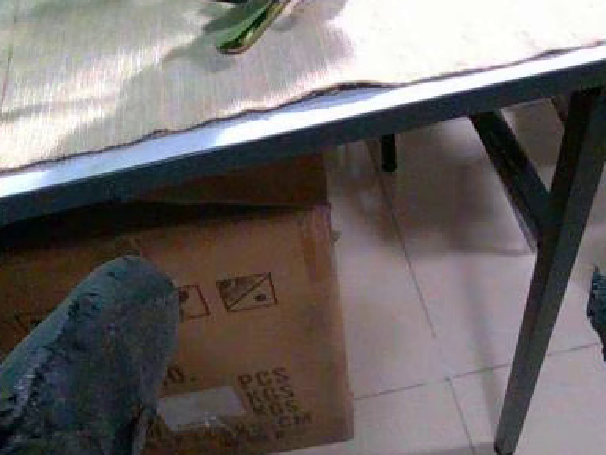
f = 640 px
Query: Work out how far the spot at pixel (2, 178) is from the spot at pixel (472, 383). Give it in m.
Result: About 0.722 m.
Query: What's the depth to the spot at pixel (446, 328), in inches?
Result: About 36.1 in.
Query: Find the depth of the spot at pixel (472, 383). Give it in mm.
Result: About 867 mm.
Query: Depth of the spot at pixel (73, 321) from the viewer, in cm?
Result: About 7.6 cm.
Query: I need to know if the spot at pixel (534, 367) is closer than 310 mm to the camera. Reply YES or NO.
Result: NO.
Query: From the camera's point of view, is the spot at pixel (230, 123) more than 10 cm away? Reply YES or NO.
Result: YES.
